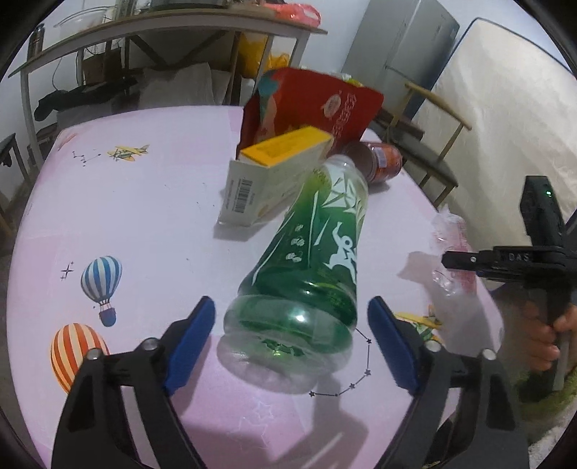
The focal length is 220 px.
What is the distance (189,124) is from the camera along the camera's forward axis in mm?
300

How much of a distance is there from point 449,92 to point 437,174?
1044 millimetres

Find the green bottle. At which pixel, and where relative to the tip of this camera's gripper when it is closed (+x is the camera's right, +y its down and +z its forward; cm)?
(309, 267), offset (1.1, -2.3, -2.3)

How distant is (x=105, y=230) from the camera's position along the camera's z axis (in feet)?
0.497

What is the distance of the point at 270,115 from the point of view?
18.1cm

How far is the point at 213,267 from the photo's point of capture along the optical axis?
0.166 meters

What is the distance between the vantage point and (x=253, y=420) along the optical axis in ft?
0.341

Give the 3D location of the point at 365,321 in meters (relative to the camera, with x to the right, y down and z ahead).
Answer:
(0.065, 0.066, 0.170)

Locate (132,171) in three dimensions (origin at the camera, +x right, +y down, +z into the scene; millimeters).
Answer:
(-183, -85, 205)

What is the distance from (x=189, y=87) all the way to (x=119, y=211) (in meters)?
1.092

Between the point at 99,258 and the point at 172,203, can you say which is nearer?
the point at 99,258

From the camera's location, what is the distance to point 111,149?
221mm

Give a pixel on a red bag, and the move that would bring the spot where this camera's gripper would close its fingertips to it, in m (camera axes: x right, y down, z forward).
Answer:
[317, 105], offset (0.034, -0.189, 0.083)

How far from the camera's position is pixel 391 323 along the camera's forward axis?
0.281ft

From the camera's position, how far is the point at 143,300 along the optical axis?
5.17 inches

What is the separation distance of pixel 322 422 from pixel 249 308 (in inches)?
3.90

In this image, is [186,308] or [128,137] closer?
[186,308]

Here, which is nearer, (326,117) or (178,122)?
(326,117)

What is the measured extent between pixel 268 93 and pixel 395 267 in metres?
0.213

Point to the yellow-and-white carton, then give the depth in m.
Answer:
(271,177), 0.163 m
